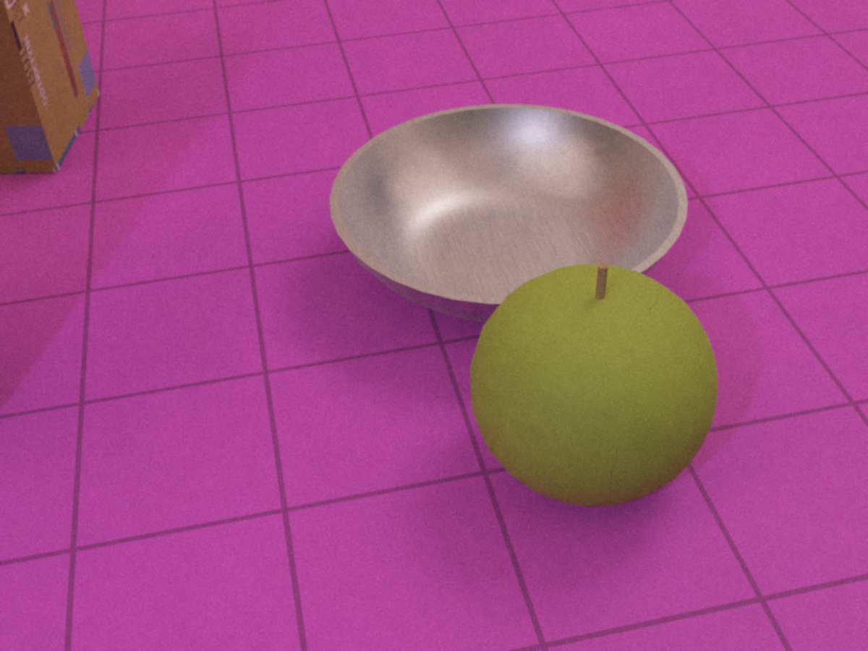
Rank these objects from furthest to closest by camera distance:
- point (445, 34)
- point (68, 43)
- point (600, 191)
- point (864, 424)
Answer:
point (445, 34) > point (68, 43) > point (600, 191) > point (864, 424)

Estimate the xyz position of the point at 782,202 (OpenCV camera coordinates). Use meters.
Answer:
(0.138, -0.048, 0.409)

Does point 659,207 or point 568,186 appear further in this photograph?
point 568,186

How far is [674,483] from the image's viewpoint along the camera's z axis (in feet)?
0.99

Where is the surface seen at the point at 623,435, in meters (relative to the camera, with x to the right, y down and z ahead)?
(0.047, 0.027, 0.258)

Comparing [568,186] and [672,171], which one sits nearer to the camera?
[672,171]

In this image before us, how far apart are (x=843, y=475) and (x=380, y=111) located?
0.27 metres

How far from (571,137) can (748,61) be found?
0.15 m

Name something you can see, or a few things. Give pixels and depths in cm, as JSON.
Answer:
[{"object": "bowl", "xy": [503, 202], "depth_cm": 40.8}]

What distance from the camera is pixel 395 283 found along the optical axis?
12.99 inches

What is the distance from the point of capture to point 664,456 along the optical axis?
264 mm

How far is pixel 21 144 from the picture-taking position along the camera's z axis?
0.43 meters

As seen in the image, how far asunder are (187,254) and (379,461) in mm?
132

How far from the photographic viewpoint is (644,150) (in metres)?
0.39

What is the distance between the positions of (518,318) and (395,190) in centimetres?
13.9

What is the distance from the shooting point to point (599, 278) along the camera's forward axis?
0.867 feet

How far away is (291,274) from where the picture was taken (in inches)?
15.09

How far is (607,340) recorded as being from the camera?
0.26m
